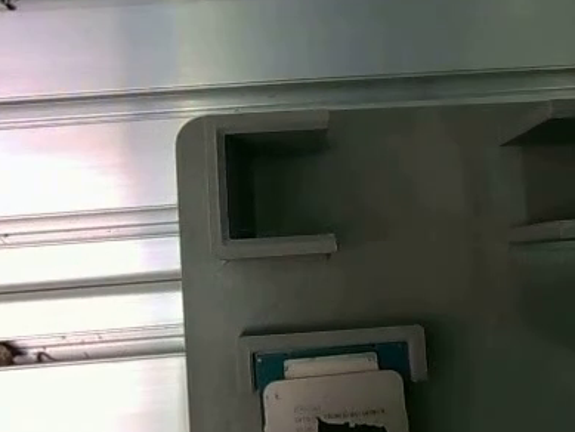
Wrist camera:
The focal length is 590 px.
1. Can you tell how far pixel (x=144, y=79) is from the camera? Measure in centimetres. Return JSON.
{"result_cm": 20.1}
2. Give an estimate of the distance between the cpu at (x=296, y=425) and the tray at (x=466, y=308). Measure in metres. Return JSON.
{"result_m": 0.067}
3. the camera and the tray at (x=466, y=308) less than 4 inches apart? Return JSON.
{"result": false}
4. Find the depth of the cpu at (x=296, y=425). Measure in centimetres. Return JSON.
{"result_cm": 17.3}
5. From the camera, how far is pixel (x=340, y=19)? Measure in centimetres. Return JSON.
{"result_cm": 20.2}
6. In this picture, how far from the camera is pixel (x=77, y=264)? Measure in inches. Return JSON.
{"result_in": 7.8}
